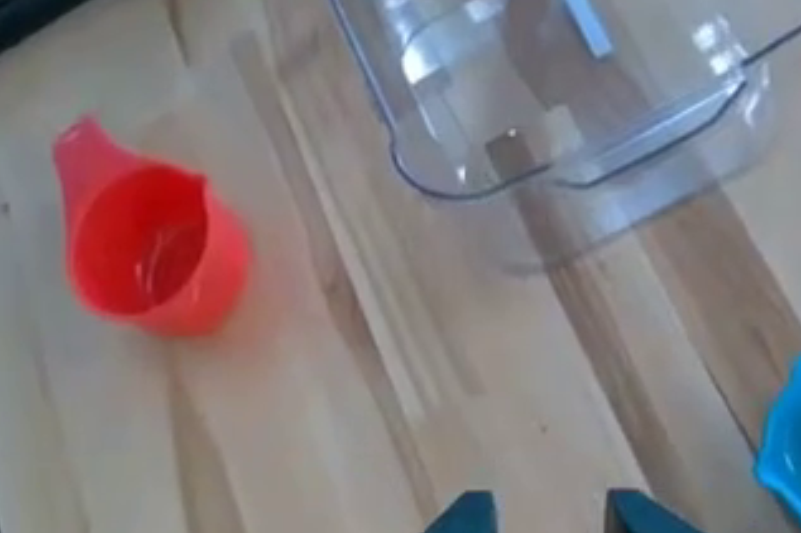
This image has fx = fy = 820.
Would you say the orange cup at (157, 253) is wider than 20 centimeters?
=> No
